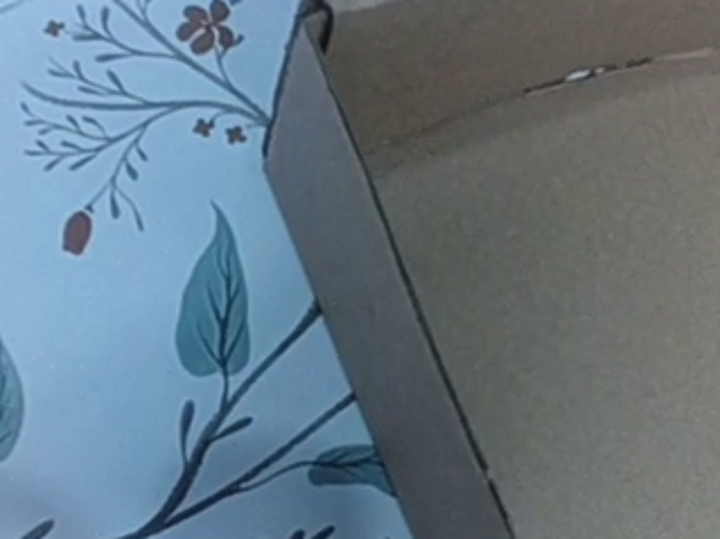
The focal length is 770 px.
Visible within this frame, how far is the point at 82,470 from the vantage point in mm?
132

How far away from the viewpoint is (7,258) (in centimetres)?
13.6

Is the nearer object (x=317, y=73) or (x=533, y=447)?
(x=317, y=73)

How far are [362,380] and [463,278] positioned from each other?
0.110 ft

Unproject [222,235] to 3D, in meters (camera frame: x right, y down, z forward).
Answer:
(-0.026, -0.006, 0.146)

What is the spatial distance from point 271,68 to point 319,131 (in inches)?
2.21

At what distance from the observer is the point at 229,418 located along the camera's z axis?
5.51 inches

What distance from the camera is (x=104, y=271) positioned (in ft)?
0.460

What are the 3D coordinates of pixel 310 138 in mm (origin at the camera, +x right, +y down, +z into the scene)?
(-7, -19, 110)

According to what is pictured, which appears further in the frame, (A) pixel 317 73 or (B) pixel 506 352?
(B) pixel 506 352

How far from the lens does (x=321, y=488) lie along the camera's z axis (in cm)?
14.1

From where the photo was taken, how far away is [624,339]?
16.0 centimetres

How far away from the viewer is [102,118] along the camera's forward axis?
145 mm

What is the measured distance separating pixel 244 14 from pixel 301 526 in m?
0.104

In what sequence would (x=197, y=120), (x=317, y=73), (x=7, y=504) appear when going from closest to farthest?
(x=317, y=73) → (x=7, y=504) → (x=197, y=120)

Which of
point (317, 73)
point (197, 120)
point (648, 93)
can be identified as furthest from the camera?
point (648, 93)

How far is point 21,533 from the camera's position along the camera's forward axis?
5.02 inches

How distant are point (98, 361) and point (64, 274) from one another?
0.058 ft

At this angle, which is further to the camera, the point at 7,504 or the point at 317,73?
the point at 7,504

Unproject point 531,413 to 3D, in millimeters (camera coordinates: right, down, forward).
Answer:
(35, 30, 152)

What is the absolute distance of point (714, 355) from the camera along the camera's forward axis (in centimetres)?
16.4

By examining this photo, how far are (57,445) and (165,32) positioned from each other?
0.084 meters

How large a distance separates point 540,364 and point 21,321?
0.338 ft
